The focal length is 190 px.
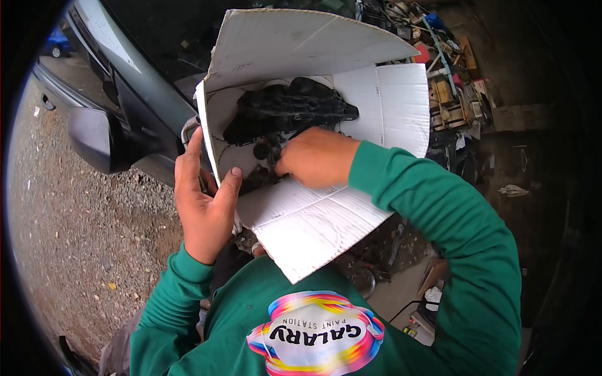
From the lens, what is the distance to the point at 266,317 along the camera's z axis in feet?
0.764

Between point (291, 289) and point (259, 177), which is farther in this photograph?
point (259, 177)

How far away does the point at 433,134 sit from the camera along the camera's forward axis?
6.440 ft

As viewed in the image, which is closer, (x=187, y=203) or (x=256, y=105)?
(x=187, y=203)

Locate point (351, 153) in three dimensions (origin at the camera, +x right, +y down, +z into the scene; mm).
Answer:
(66, -51, 255)

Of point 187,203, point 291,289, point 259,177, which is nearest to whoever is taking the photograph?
point 187,203

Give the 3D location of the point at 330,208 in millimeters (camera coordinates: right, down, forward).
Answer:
(42, 28, 297)

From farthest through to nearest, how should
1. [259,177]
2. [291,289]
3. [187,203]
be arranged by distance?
1. [259,177]
2. [291,289]
3. [187,203]

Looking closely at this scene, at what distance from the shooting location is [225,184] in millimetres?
220

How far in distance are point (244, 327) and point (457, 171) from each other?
9.482 feet

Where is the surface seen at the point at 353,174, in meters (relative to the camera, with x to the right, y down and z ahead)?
(0.067, -0.021, 0.246)

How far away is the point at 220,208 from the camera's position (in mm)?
209

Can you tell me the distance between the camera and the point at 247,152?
0.365 m

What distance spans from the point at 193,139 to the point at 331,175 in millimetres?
194

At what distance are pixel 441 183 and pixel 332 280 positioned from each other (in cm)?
25.8

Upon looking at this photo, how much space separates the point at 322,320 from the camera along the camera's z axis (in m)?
0.236

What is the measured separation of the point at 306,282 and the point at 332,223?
0.415 feet

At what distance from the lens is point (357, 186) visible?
0.819ft

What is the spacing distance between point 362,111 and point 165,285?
1.657 ft

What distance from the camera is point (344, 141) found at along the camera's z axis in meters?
0.263

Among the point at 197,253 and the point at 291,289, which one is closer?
the point at 197,253

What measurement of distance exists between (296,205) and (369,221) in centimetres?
12.0

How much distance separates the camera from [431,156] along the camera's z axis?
1.817 m
